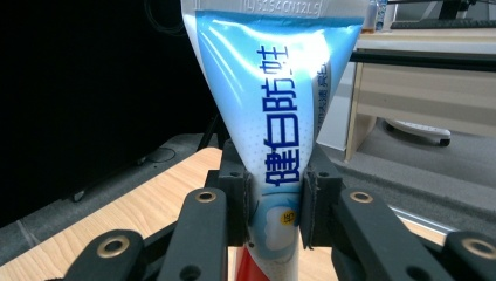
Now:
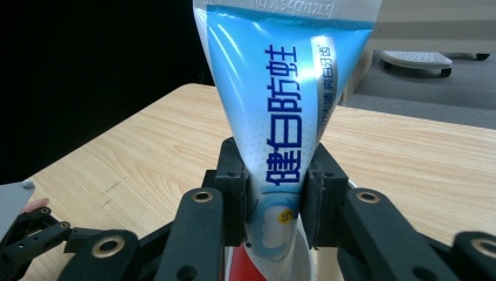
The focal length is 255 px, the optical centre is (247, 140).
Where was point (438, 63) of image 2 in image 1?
[437, 133]
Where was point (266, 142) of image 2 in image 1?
moved
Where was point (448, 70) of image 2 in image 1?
[447, 141]
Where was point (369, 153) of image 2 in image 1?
hidden
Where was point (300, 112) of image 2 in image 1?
moved
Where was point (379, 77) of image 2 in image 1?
[381, 138]
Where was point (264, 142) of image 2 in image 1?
moved
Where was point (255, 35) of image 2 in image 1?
moved
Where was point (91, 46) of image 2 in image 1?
[119, 84]
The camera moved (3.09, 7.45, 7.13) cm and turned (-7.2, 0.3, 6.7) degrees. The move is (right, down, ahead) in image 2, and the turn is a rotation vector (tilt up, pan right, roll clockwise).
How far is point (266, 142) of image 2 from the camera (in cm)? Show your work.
Match in image 1: it moved, so can't triangulate
Depth by eye ≈ 8.0 cm
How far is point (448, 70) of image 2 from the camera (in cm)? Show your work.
Match in image 1: (447, 141)
Lens distortion: small
With the camera's turn undone = (447, 141) rotated by (7.2, -0.3, -6.7) degrees = (444, 85)
Disparity in y = 85 − 70 = 15 px
Pixels from centre = 85 − 140 = -55 px
Depth = (focal length × move down − pixels from centre × move ahead) / disparity = (255 × 7.45 − (-55) × 7.13) / 15 = (1899.75 − (-392.15)) / 15 = 2291.9 / 15 = 152.8 cm
